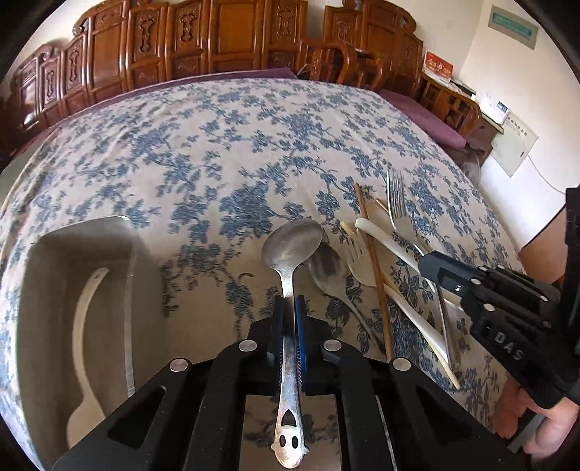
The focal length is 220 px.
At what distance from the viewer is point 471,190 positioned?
306 millimetres

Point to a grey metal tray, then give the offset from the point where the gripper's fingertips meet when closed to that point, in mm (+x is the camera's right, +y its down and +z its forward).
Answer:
(120, 232), offset (-116, -45, -10)

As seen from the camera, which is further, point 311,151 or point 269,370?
point 311,151

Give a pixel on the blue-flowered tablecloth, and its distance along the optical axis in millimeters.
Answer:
[232, 144], 251 millimeters

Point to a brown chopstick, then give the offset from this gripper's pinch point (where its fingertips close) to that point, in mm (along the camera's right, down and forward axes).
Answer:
(375, 267), offset (74, -16, 51)

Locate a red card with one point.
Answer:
[439,67]

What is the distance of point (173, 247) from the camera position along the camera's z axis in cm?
16.8

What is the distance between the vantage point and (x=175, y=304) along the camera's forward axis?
0.144 m

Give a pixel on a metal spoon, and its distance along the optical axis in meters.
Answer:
(291, 249), 0.163 meters

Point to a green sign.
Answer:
(512, 24)

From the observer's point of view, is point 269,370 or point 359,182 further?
point 359,182

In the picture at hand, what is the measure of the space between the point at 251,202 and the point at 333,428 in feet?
0.656

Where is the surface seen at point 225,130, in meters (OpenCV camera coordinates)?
(-0.091, -0.165, 0.276)

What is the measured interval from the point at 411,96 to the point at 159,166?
1.550 meters

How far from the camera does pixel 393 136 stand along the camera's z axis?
1.135ft

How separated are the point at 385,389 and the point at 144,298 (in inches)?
5.05

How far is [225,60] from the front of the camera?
78.4 cm

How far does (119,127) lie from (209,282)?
372mm

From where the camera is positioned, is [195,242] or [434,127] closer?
[195,242]

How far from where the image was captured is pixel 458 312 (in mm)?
168

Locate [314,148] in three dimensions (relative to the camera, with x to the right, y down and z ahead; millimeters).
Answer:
(33, -129, 273)

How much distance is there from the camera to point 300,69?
31.45 inches

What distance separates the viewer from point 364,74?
62.5cm
